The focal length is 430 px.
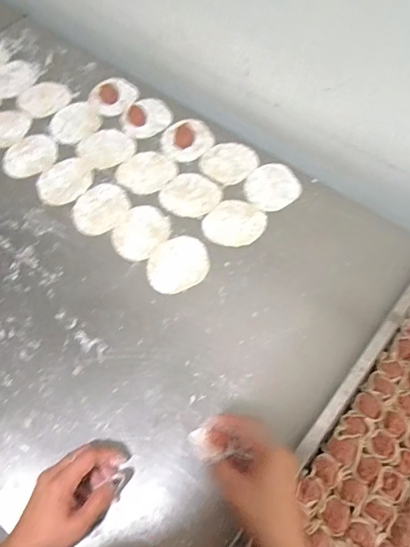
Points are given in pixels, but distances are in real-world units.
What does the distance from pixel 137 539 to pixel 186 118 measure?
0.600m

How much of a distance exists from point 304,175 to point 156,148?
241 millimetres

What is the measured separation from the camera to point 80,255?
603 mm

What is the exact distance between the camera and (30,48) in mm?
795

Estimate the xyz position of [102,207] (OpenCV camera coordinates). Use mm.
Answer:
(-153, -98, 642)

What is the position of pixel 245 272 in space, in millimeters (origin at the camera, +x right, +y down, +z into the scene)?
(56, -2, 586)

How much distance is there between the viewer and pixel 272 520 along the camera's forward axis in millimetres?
343

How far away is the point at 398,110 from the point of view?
587mm

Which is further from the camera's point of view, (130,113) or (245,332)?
(130,113)

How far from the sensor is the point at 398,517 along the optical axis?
16.64 inches

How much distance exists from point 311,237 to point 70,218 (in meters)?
0.353

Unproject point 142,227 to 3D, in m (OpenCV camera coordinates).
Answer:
(-0.091, -0.067, 0.621)

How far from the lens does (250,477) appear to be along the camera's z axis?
14.53 inches

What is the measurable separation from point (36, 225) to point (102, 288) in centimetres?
15.0

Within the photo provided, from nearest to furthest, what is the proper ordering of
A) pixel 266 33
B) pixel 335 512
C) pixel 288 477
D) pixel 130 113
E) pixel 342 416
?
pixel 288 477 → pixel 335 512 → pixel 342 416 → pixel 266 33 → pixel 130 113

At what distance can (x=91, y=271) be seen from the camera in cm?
59.0

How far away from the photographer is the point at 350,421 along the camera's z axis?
468 millimetres

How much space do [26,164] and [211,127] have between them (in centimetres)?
30.2

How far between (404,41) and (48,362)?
1.993ft

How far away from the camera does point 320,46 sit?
57.9cm

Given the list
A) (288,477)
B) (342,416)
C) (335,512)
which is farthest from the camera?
(342,416)

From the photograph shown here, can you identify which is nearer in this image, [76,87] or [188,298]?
[188,298]

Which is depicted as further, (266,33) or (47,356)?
(266,33)
